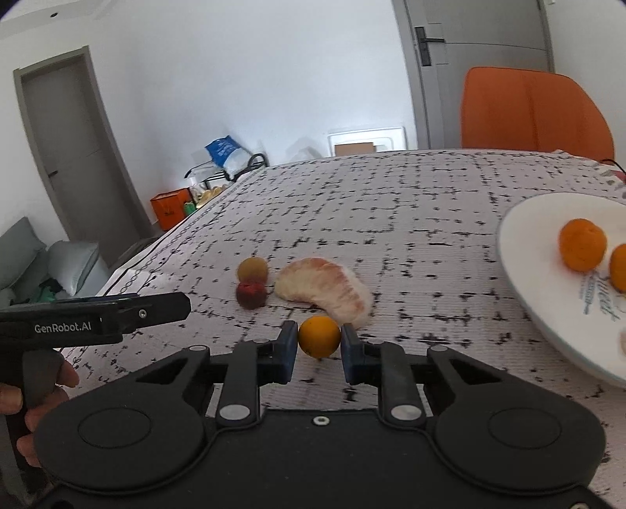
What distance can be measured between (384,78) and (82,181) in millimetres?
2420

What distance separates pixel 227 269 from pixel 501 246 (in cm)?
24.3

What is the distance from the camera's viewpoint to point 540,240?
0.183 metres

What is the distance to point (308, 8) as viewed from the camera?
3.966ft

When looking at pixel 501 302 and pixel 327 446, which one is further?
pixel 501 302

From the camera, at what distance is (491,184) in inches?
11.98

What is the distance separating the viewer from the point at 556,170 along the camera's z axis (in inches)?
11.88

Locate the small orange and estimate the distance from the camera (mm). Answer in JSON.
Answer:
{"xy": [319, 337], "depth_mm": 124}

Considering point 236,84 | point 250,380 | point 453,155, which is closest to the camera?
point 250,380

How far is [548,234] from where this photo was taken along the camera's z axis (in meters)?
0.184

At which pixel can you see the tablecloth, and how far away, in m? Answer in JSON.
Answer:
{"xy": [391, 219], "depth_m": 0.282}

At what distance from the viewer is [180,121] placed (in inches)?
73.94

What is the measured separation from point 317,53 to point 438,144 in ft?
2.873

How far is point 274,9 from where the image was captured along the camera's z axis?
124.4 centimetres

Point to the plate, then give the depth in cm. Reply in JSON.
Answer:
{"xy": [528, 274], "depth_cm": 16.1}

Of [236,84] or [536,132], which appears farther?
[236,84]

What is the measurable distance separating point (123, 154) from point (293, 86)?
6.010 ft

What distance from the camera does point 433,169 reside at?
1.218 feet

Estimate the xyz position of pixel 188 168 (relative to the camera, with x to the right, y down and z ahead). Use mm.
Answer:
(-1077, -731, 2120)

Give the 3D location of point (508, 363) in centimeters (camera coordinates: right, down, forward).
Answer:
(10.7, 6.0, 13.4)
